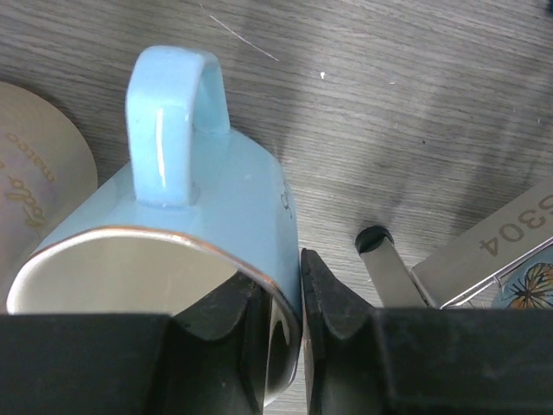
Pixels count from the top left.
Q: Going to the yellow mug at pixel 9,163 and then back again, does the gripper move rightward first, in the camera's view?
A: no
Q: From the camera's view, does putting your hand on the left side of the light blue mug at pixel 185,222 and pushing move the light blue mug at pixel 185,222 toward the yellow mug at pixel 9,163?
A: no
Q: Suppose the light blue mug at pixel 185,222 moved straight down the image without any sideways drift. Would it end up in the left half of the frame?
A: yes
